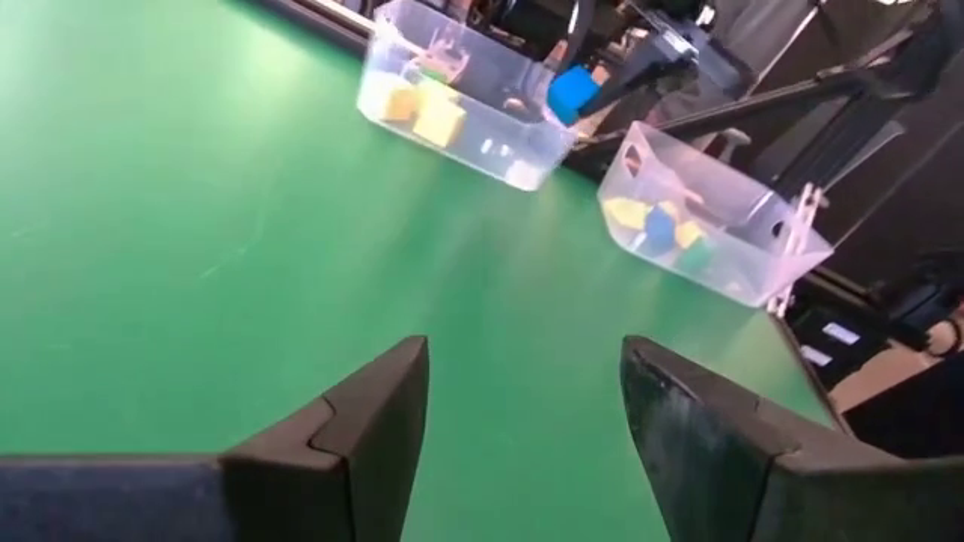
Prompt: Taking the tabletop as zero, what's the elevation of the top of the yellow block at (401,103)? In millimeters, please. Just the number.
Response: 39

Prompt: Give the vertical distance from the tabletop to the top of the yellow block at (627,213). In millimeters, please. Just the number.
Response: 40

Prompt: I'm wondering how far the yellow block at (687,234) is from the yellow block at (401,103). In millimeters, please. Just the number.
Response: 272

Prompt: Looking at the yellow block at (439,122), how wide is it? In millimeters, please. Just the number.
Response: 36

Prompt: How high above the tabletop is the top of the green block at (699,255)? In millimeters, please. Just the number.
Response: 35

